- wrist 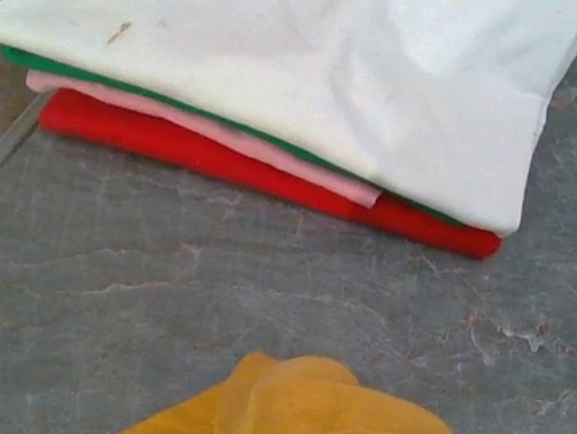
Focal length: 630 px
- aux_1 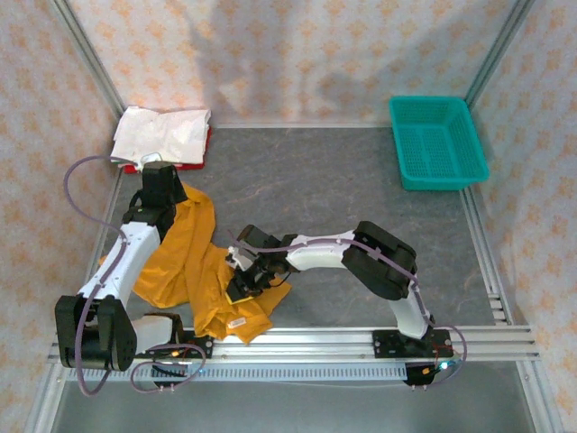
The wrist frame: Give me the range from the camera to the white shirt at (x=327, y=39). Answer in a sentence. The white shirt at (x=327, y=39) sits about 328 mm away.
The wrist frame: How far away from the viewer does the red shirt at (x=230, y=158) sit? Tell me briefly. 341 mm.
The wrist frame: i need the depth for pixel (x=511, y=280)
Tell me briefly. Depth: 325 mm.
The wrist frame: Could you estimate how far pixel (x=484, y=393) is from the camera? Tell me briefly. About 289 mm.
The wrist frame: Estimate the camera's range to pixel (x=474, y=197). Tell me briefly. Roughly 311 mm.
